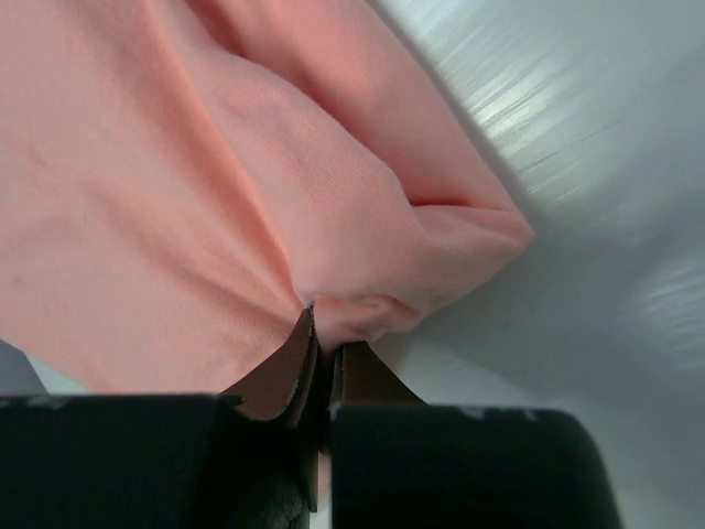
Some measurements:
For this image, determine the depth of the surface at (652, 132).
0.102 meters
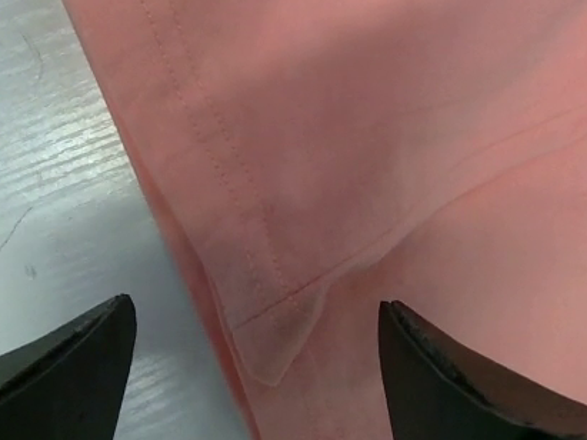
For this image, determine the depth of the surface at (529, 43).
0.170 meters
